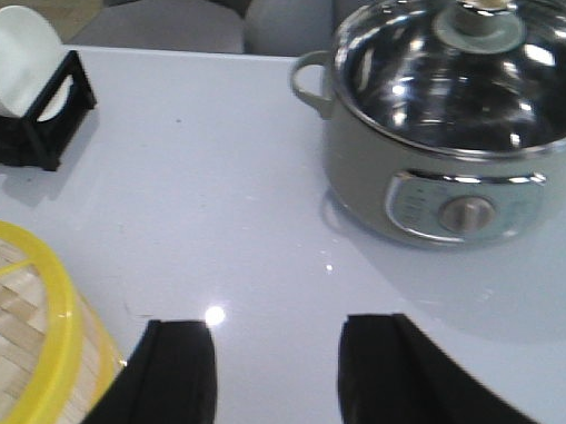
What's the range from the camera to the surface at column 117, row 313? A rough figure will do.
20 in.
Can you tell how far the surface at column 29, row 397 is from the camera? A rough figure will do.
12 in.
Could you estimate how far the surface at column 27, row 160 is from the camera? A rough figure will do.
24 in.
